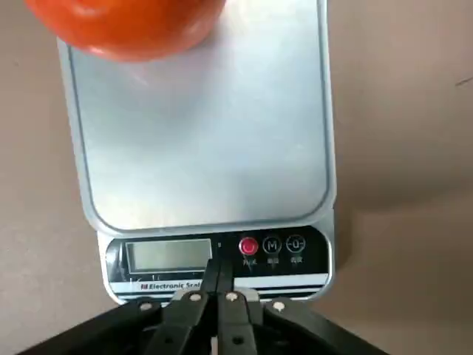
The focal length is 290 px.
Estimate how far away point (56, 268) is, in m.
0.20
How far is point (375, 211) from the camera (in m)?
0.19
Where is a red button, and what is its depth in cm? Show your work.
Location: (248, 245)
Edges: (239, 246), (258, 246)
Apparent span = 258 − 239 = 19 px
True span ≈ 1.2 cm
Depth = focal length × true span / apparent span = 290 × 1.2 / 19 = 18.3 cm
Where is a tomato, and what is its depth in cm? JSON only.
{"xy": [119, 29], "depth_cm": 10.3}
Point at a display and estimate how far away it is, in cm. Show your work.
Location: (148, 257)
Edges: (127, 257), (211, 253)
Apparent span = √((211 − 127)² + (257 − 253)²) = 84 px
True span ≈ 5.4 cm
Depth = focal length × true span / apparent span = 290 × 5.4 / 84 = 18.6 cm
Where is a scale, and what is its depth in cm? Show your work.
Location: (204, 144)
Edges: (76, 159), (333, 146)
Apparent span = √((333 − 76)² + (159 − 146)²) = 257 px
True span ≈ 14.2 cm
Depth = focal length × true span / apparent span = 290 × 14.2 / 257 = 16.0 cm
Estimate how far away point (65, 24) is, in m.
0.10
